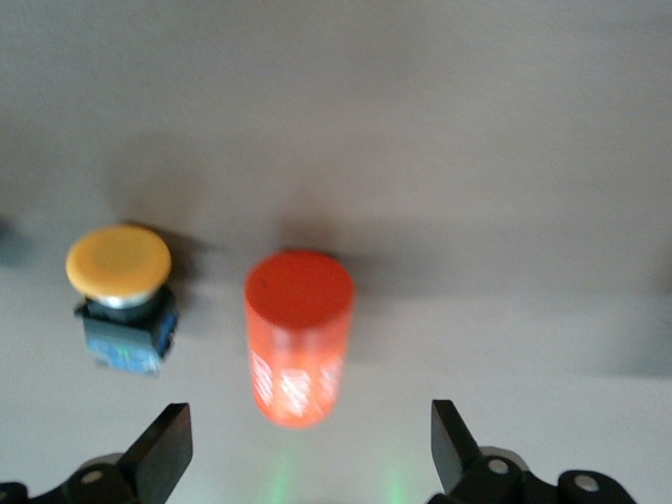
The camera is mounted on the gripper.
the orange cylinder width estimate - 43mm
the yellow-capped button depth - 169mm
